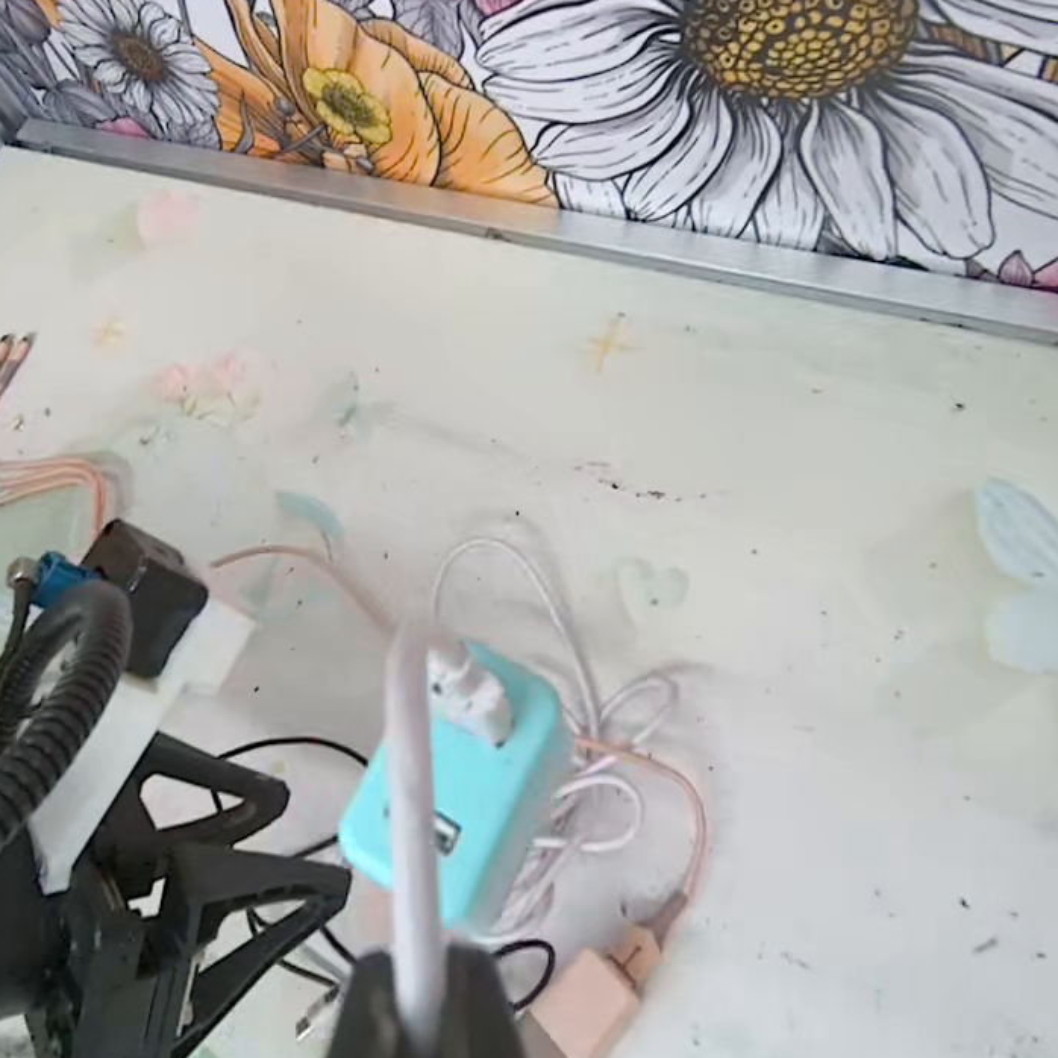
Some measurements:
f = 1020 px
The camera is 463 mm above the work surface.
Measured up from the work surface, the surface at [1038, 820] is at 0 mm.
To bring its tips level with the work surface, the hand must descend 361 mm.
